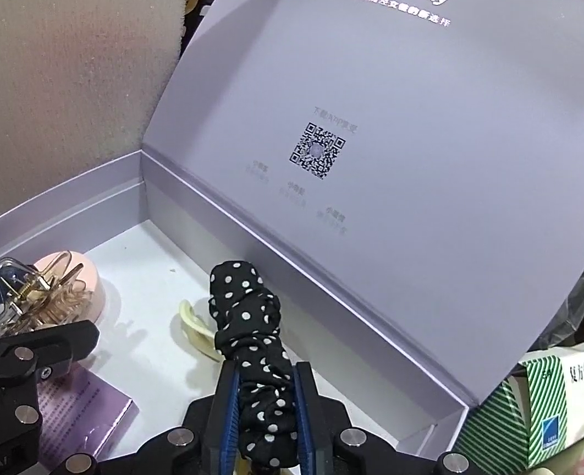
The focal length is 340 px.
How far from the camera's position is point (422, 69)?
11.2cm

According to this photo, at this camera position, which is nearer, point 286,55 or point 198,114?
point 286,55

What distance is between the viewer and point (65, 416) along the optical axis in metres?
0.10

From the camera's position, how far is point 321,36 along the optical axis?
132 mm

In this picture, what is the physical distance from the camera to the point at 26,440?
52 millimetres

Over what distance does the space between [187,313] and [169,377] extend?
3.4 cm

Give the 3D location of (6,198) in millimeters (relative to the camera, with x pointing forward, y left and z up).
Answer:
(155, 176, 31)

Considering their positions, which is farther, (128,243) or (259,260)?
(128,243)

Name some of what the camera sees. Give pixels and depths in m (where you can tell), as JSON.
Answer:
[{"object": "green striped carton", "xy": [548, 401]}, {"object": "box lid", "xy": [411, 137], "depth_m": 0.115}, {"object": "pink round compact", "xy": [92, 285], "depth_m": 0.152}, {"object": "open lavender box", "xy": [53, 203], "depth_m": 0.157}, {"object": "cream hair clip", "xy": [193, 327], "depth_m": 0.156}, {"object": "black polka-dot hair tie", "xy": [254, 346]}]

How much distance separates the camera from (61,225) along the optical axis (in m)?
0.17

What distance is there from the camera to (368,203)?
0.12 m

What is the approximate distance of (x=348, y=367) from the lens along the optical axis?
0.14 metres

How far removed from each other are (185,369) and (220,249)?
2.48 inches

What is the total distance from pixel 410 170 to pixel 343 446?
0.09m

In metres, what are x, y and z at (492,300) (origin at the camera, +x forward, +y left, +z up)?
(0.100, -0.069, -0.019)

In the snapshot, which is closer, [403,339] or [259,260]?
[403,339]

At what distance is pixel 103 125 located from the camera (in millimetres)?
168

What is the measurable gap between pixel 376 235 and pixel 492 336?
0.184ft
